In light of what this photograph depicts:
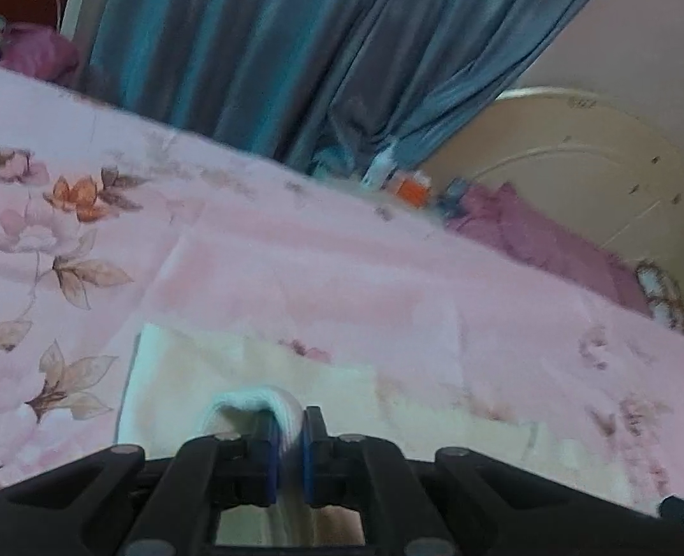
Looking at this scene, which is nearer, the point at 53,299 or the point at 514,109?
the point at 53,299

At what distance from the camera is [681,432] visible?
488 millimetres

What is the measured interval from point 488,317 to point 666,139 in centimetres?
180.7

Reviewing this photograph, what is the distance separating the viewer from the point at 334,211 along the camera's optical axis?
1.468 ft

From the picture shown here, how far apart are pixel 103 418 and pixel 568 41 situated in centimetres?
174.2

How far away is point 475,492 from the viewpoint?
8.0 centimetres

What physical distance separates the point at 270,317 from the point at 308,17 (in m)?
1.241

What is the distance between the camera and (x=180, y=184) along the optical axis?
14.18 inches

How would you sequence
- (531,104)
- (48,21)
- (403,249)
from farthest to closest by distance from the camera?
(531,104) > (48,21) > (403,249)

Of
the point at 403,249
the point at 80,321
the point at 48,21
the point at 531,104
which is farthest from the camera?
the point at 531,104

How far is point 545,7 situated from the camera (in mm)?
1276

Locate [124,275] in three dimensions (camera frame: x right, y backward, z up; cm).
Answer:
(-13.3, -27.0, 0.2)

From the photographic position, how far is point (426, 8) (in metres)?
1.296

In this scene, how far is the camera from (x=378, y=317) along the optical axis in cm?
36.4

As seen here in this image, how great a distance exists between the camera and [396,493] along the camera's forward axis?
81mm

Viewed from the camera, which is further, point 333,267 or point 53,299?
point 333,267

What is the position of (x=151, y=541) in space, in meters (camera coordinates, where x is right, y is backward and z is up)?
(-0.027, -0.058, -0.039)

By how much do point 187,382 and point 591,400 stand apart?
0.407 m

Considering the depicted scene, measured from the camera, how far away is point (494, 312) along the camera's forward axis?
45.4cm

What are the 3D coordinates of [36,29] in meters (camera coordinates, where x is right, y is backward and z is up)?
(-0.936, -1.119, 0.814)

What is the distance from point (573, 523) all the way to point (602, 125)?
6.205 feet

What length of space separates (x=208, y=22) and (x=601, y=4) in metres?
1.336

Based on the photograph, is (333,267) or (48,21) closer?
(333,267)
